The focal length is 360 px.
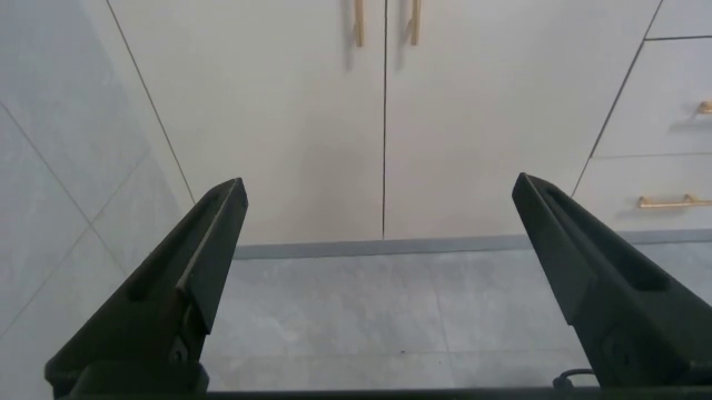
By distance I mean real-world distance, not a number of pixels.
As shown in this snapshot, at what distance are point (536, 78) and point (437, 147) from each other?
0.201 meters

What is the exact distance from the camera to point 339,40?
0.560 metres

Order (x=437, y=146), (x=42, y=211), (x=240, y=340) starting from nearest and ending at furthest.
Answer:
(x=42, y=211), (x=437, y=146), (x=240, y=340)

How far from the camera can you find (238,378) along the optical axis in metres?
0.795

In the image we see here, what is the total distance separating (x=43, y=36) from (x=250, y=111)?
0.933 ft

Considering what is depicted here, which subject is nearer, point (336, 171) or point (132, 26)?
point (132, 26)

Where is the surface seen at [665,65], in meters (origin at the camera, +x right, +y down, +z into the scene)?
(0.517, -0.228, 0.594)

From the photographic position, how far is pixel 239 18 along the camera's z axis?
21.10 inches

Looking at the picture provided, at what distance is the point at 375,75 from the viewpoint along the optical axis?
23.60 inches

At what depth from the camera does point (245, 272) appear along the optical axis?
100.2 cm

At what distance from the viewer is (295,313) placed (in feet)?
2.974

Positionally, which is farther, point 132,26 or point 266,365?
point 266,365

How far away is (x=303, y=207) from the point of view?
31.92 inches

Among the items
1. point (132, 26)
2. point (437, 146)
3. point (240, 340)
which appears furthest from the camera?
point (240, 340)

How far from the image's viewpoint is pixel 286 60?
1.903ft

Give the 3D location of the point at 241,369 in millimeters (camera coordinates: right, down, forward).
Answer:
(-249, 373, 811)

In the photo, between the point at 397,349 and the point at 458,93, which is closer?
the point at 458,93

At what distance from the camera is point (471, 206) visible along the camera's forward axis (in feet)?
2.667

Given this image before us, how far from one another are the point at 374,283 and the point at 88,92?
0.719 metres

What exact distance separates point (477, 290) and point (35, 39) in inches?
37.38

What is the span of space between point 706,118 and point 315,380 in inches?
36.37

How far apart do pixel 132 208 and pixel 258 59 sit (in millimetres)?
339

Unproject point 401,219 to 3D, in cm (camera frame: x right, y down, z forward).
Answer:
(11.0, 3.8, 84.2)
